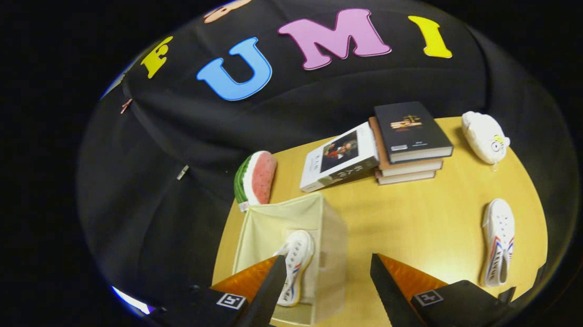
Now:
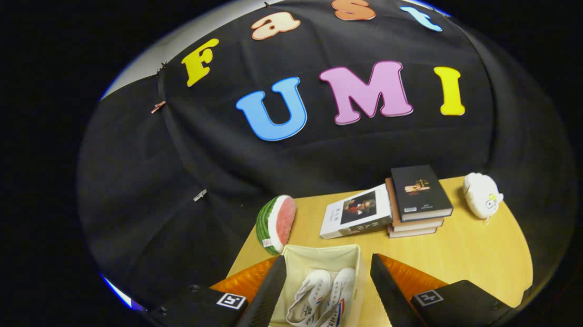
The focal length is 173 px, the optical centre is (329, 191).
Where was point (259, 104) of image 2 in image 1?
[219, 69]
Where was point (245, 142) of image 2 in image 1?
[213, 109]
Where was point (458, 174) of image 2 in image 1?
[455, 114]
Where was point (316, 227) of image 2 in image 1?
[296, 180]
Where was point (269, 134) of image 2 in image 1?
[235, 94]
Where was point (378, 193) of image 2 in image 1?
[360, 133]
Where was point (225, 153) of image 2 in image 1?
[196, 124]
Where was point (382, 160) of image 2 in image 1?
[365, 102]
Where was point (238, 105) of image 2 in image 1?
[198, 76]
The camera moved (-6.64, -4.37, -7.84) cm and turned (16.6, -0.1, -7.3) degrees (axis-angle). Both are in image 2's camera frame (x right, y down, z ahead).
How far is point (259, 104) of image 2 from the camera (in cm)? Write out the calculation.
Match in image 1: (219, 69)
Lens distortion: too large to triangulate
Depth by eye ≈ 66.3 cm
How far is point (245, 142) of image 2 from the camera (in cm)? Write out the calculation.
Match in image 1: (213, 109)
Lens distortion: too large to triangulate
Depth by eye ≈ 80.0 cm
